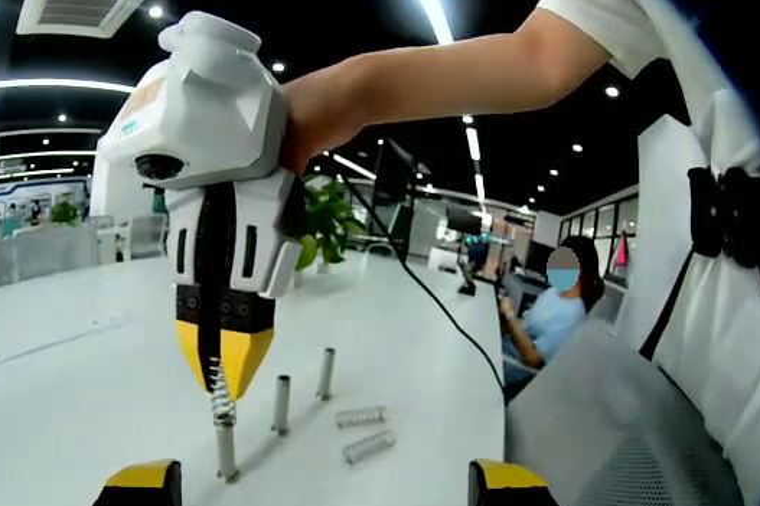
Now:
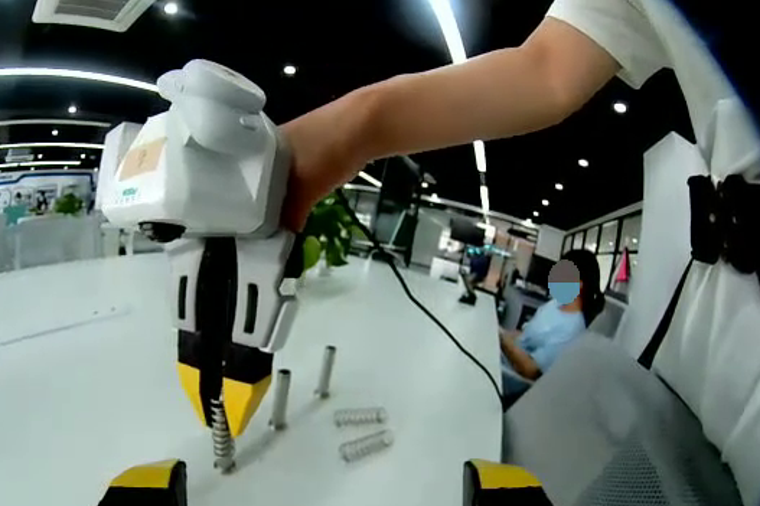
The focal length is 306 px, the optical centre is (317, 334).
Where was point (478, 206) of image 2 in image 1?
[473, 195]
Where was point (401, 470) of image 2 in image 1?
[404, 471]
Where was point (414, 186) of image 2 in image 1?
[409, 177]
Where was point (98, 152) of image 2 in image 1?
[90, 158]
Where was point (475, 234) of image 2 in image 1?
[471, 222]
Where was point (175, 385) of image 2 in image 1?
[176, 394]
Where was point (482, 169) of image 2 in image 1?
[476, 158]
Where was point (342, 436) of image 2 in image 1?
[345, 438]
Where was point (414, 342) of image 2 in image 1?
[414, 337]
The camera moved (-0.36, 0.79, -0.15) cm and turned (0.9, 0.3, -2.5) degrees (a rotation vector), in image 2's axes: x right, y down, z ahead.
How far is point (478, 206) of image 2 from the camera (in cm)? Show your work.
Same point in image 1: (473, 195)
Lens distortion: too large to triangulate
Depth by eye: about 550.3 cm
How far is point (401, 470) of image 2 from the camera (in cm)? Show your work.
Same point in image 1: (404, 471)
Lens distortion: too large to triangulate
Depth by eye: about 23.8 cm
